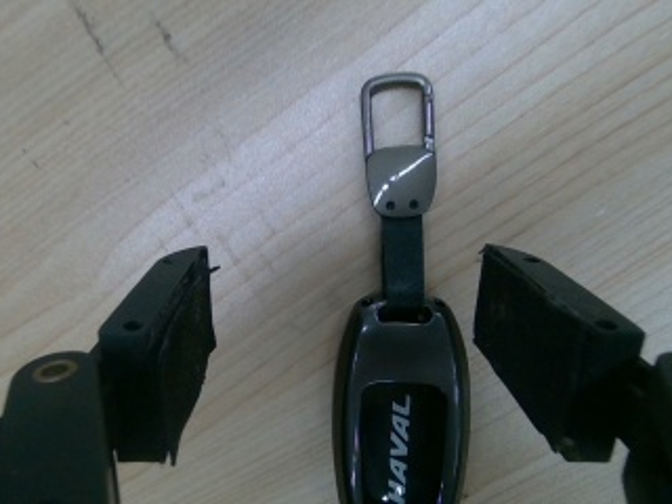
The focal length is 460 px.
What's the z-distance of point column 406, row 431 from the camera?
a) 0.133m
b) 0.018m
c) 0.035m
d) 0.068m
-> a)
Estimate, in the real 3D scene, the distance from point column 15, row 456 to point column 246, row 435.
a) 0.120m
b) 0.180m
-> a)
Find the distance between point column 15, row 456 and the camera.
a) 0.185m
b) 0.049m
c) 0.095m
-> b)
In three-dimensional space, how far apart are point column 379, row 408 and point column 34, row 49?
a) 0.160m
b) 0.425m
c) 0.261m
d) 0.098m
-> a)
What's the distance from my viewpoint to point column 34, row 49?
a) 0.143m
b) 0.280m
-> a)
Could you figure out which of point column 379, row 408 and point column 246, row 435 is farther away?
a) point column 379, row 408
b) point column 246, row 435
-> b)
How far is point column 406, row 431 away from point column 225, row 328?
a) 0.067m
b) 0.112m
-> a)
